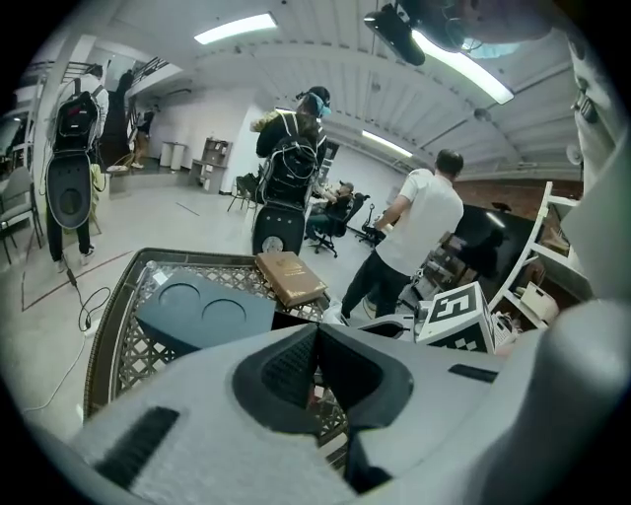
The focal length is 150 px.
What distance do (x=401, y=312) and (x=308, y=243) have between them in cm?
178.3

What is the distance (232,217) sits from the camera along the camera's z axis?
7.752ft

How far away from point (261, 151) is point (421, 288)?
286.3 centimetres

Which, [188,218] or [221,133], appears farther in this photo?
[221,133]

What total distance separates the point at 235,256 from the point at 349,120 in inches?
159.00

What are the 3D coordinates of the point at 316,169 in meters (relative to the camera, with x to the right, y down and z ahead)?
(0.007, -0.502, 0.830)

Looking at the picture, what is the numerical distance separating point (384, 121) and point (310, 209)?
106.21 inches

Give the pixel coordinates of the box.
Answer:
(201, 315)

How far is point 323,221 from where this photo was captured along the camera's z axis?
7.354 feet

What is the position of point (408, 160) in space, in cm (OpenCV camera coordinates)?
(253.9, -252.1, 331.1)

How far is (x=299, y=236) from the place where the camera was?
94.2 cm

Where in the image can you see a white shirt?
(418, 221)

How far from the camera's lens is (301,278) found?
0.460 meters

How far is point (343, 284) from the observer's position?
74.67 inches

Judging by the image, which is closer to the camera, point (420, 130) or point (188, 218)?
point (188, 218)

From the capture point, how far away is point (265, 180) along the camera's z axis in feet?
2.392

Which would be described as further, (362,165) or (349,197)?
(362,165)

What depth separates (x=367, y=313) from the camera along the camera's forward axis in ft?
5.163

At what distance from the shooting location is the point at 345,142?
390.0 cm
